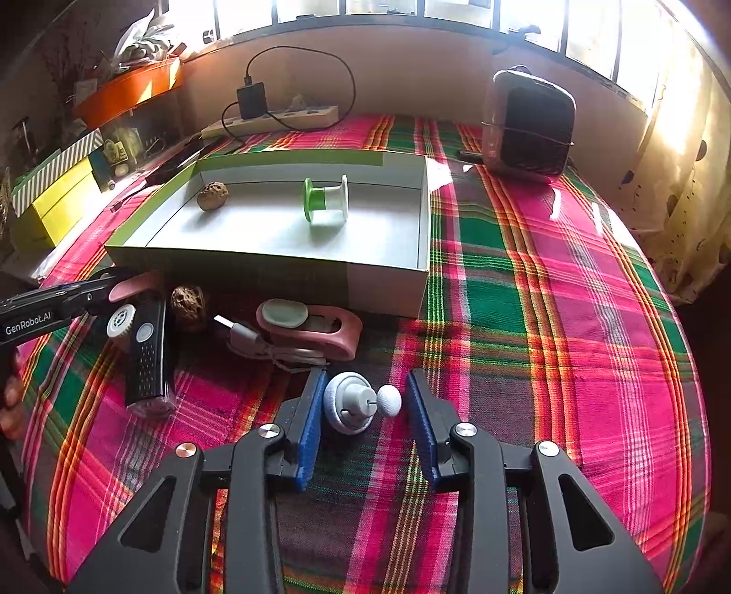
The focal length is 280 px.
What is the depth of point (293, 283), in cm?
14.3
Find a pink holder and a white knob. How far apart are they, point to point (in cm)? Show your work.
Pink holder: at (338, 345), depth: about 12.0 cm
White knob: at (389, 396), depth: about 10.4 cm
Gap in the image plane: about 2.7 cm
Depth gap = 12.0 - 10.4 = 1.6 cm
Distance = sqrt(gap in the image plane^2 + depth gap^2) = sqrt(2.7^2 + 1.6^2) = 3.1 cm
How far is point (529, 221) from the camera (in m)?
0.217
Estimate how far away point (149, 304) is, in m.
0.130
